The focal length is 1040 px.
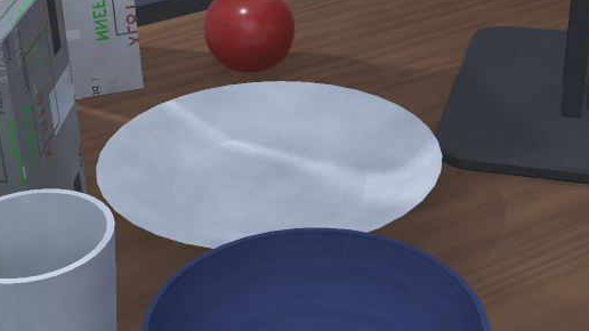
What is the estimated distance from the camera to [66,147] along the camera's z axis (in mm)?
539

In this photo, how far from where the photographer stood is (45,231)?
435mm

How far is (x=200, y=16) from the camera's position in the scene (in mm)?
892

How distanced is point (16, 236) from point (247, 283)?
12.4 centimetres

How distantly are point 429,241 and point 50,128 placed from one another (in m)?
0.22

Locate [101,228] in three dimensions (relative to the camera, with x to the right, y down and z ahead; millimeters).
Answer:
(-78, 26, 420)

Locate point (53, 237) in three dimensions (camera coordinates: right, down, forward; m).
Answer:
(-0.102, 0.031, 0.437)

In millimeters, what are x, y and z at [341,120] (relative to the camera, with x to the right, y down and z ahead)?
(31, -30, 688)

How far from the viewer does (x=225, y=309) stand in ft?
1.65

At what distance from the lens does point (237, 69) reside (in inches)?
30.35

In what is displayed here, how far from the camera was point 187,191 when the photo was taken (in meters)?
0.63

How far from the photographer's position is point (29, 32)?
0.48 meters

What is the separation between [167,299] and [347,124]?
245 mm

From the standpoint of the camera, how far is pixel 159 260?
0.57 m

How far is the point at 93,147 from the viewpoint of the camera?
0.69 metres
